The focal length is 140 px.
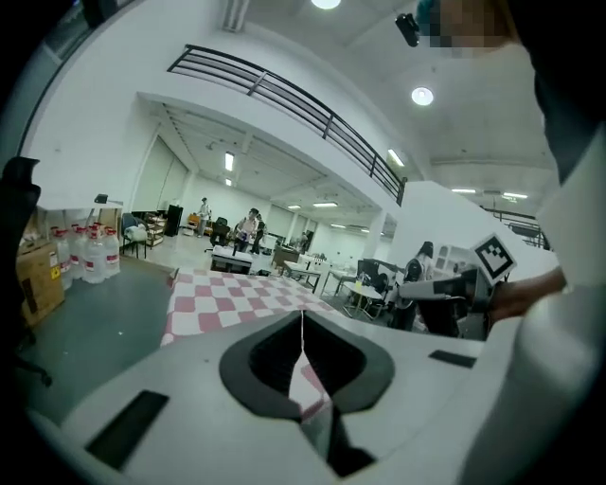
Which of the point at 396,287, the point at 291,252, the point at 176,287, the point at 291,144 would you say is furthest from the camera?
the point at 291,252

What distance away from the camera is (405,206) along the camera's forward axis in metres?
3.570

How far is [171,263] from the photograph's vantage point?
2296 mm

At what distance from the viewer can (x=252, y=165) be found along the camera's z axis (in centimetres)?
366.8

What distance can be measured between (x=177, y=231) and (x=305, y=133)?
5.023m

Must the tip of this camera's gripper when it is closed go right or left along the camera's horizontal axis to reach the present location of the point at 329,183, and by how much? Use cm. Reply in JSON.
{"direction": "right", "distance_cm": 60.7}

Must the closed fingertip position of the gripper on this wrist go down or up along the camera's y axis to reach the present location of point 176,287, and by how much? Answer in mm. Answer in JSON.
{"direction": "down", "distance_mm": 116}

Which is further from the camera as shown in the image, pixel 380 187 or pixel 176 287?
pixel 380 187

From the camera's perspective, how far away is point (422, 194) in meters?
3.157

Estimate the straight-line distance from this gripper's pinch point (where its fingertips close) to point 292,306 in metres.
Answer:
0.573

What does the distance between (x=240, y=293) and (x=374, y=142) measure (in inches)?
171.41

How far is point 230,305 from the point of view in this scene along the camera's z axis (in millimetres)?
463

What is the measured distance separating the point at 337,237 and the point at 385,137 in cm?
401.8

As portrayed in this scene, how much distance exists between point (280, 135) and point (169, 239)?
4409 mm

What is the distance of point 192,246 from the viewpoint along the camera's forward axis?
3732mm

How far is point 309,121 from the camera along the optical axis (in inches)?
85.28

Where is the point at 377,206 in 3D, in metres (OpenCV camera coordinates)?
(1.913, -0.880, 3.350)

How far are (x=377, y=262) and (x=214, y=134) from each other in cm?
443.8

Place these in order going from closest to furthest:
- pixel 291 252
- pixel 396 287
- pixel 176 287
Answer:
pixel 176 287 → pixel 396 287 → pixel 291 252

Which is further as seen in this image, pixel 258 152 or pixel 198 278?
pixel 258 152

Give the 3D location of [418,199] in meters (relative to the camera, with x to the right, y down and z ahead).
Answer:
(3.241, -1.169, 3.237)

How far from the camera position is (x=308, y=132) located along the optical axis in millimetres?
2038

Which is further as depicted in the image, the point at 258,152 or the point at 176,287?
the point at 258,152

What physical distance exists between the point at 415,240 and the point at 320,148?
127.50 inches

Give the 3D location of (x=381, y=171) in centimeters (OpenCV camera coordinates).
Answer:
(207.3, -183.5, 326.8)

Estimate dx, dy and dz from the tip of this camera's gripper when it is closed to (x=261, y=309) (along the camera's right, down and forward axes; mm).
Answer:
(-169, 216, 411)

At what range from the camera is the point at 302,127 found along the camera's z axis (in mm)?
1979
